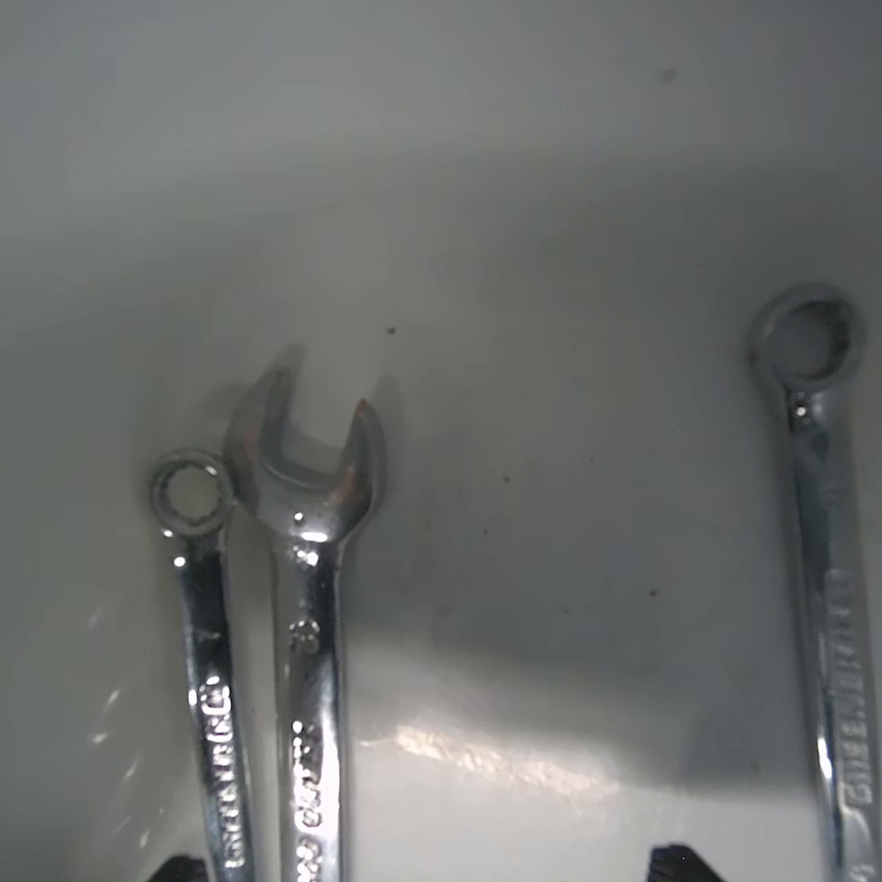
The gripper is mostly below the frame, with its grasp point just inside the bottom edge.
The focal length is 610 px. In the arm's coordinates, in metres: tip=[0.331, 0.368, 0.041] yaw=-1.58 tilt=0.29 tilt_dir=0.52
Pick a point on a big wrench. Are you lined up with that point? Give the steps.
Big wrench: pixel (313, 681)
Going straight down, the gripper lands at: (429, 782)
Gap right in the picture ≈ -0.021 m
Gap up in the picture ≈ 0.019 m
Picture right, in the arm's axes = (cos(yaw), sin(yaw)) = (cos(-1.58), sin(-1.58)) = (-0.009, -1.000)
Picture up, in the arm's axes = (-sin(yaw), cos(yaw)) = (1.000, -0.009)
Move = gap right × picture right + gap up × picture up = -0.021 × (-0.009, -1.000) + 0.019 × (1.000, -0.009) = (0.019, 0.021) m
Target = tip + move = (0.331, 0.368) + (0.019, 0.021) = (0.350, 0.389) m
Length of the move = √(0.019² + 0.021²) = 0.028 m
Lined up (within 0.02 m)? 0.028 ≥ 0.02, so no
